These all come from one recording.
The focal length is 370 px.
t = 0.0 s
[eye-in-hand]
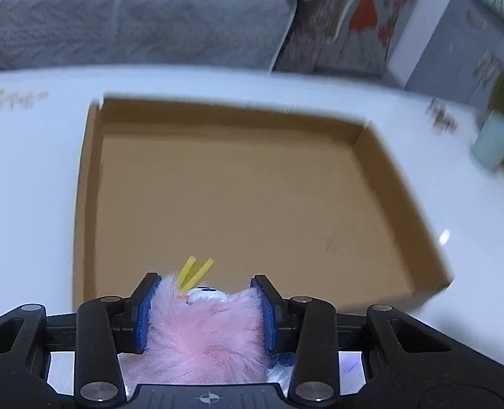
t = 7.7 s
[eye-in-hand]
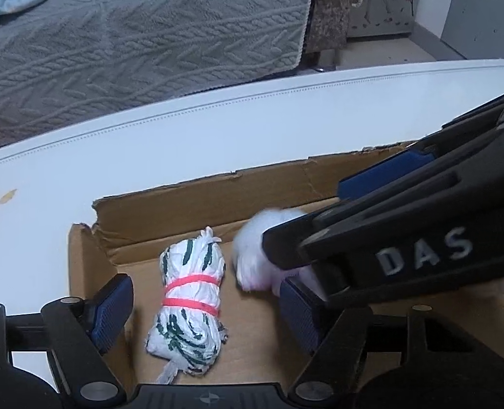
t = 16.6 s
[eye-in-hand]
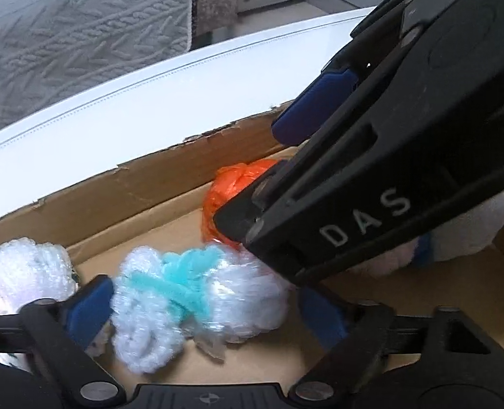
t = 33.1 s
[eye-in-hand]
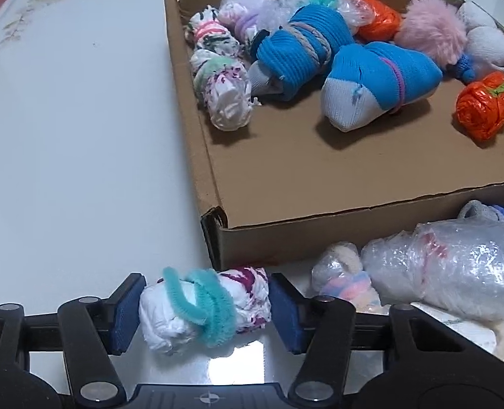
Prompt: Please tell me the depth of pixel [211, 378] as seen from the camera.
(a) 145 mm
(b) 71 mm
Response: a

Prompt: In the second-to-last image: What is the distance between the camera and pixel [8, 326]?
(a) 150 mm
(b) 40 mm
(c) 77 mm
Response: c

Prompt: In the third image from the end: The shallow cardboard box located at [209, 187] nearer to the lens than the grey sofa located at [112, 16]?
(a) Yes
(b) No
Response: a

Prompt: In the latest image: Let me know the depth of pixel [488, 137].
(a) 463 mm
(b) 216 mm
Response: b

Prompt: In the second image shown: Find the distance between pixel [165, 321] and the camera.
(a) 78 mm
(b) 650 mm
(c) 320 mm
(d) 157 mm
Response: d

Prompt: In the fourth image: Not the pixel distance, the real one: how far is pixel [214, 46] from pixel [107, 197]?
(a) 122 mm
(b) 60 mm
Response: a

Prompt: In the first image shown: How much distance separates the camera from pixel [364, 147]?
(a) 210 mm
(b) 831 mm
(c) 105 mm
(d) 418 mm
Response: d

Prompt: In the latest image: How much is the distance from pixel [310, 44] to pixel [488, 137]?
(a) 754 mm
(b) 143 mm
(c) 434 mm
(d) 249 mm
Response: b

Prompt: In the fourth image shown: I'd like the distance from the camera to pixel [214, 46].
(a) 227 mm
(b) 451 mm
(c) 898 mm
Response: a

